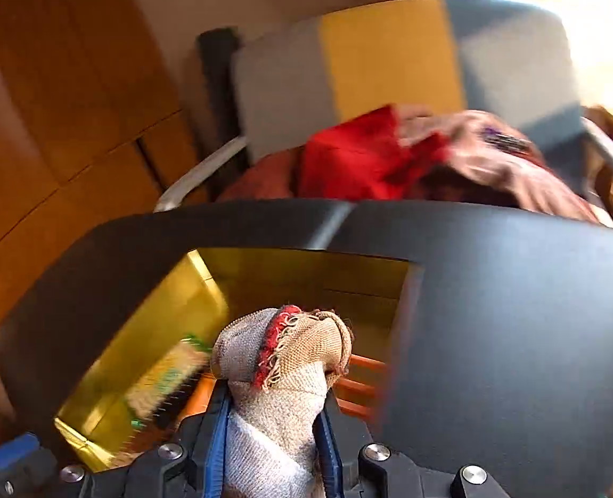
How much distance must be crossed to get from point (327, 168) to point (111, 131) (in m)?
1.00

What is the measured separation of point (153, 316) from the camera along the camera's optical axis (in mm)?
341

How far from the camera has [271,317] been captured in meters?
0.11

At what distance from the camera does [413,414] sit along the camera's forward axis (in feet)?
0.71

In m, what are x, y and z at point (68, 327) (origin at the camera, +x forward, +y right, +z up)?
(0.458, -0.420, -0.125)

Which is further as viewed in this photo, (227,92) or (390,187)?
(227,92)

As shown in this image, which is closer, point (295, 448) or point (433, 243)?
point (295, 448)

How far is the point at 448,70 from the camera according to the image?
0.75m

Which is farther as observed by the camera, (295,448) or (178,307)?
(178,307)

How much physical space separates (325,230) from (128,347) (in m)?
0.30

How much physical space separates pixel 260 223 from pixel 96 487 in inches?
19.32

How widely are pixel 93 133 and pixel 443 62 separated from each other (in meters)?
1.25

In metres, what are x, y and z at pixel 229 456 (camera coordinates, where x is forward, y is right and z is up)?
(0.078, -0.021, -0.058)

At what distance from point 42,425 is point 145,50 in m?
1.60

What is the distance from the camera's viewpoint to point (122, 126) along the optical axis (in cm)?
118.8

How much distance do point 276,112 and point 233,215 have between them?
615mm

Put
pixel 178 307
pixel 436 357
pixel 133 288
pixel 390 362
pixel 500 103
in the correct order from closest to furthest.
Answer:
pixel 390 362 → pixel 436 357 → pixel 178 307 → pixel 133 288 → pixel 500 103

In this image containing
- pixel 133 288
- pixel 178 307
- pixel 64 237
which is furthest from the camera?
pixel 64 237

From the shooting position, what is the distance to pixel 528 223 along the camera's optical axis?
1.194 ft

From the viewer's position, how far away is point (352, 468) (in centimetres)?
6.7

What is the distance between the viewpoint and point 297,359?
0.314ft

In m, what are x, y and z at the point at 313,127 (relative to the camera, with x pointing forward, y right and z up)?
(1.015, 0.031, 0.397)

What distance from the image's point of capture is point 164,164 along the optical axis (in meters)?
1.41
